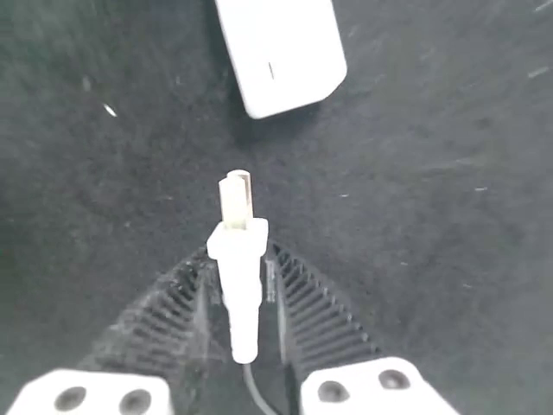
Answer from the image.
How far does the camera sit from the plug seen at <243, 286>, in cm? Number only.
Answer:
11.6
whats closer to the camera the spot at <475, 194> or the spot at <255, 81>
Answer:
spot at <255, 81>
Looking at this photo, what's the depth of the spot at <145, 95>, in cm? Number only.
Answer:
13.2
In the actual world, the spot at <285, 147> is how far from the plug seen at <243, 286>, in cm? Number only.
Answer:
5.2
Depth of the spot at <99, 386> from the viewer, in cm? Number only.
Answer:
7.2
